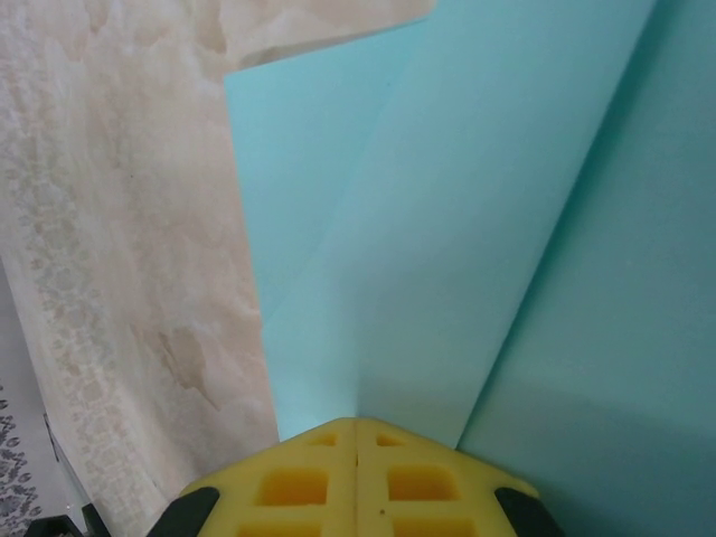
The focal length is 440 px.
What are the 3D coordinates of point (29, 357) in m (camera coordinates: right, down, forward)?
(-0.404, 0.103, 0.534)

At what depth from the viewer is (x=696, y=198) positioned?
0.04 metres

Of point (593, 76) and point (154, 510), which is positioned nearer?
point (593, 76)

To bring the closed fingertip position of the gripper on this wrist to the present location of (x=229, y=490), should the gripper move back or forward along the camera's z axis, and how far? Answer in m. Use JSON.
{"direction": "back", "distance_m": 0.030}

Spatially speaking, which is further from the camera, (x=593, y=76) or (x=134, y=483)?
(x=134, y=483)

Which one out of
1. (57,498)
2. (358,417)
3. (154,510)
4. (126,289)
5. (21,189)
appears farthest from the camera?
(57,498)

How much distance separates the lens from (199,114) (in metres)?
0.11

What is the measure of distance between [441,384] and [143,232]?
126 mm

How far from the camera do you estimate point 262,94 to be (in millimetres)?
89

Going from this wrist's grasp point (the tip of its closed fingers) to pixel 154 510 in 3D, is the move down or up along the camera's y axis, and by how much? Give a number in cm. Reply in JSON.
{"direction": "down", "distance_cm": 10.1}

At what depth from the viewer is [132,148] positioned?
0.14m

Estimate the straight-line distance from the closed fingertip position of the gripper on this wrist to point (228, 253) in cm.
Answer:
5.7

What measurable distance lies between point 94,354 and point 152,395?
9.6 cm

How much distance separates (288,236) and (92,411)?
304mm

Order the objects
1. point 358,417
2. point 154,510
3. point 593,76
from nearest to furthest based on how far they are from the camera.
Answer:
1. point 593,76
2. point 358,417
3. point 154,510

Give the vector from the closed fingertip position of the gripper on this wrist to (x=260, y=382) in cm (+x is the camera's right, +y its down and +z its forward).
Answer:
(-2.7, -0.6, 2.7)

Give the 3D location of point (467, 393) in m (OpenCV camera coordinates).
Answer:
(0.017, 0.019, 0.070)

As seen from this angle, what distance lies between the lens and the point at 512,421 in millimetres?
65

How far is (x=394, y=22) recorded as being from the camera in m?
0.06

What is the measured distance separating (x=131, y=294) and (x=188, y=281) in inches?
2.41

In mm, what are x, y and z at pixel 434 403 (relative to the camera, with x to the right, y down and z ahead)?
(13, 22, 76)

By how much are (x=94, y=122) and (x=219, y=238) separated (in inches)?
3.62

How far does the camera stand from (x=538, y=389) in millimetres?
61

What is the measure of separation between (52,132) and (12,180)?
15.3 cm

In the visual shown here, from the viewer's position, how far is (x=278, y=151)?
8.9 cm

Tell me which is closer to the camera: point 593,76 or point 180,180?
point 593,76

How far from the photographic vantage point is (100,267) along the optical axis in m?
0.21
